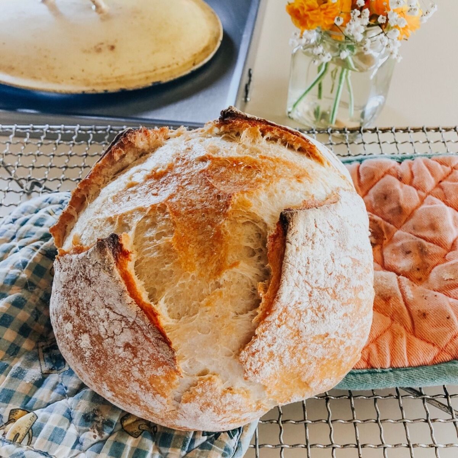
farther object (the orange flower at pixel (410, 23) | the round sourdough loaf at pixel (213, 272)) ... the orange flower
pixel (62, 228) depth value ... 442 millimetres
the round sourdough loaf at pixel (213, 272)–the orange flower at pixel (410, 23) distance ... 278 millimetres
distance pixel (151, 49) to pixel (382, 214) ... 310 millimetres
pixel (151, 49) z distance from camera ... 659 millimetres
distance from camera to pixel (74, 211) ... 441 millimetres
